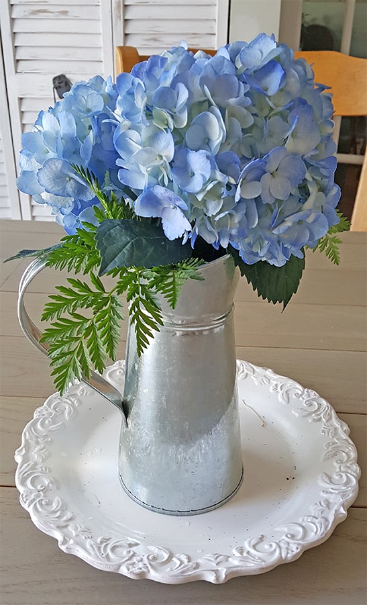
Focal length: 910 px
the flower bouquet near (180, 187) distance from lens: 71 cm
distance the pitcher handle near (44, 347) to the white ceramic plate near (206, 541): 24 cm
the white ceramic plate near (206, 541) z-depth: 85 cm
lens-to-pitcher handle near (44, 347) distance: 88 cm
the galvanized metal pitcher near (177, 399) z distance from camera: 86 cm
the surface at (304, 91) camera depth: 75 cm
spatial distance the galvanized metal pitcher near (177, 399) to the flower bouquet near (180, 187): 23 cm
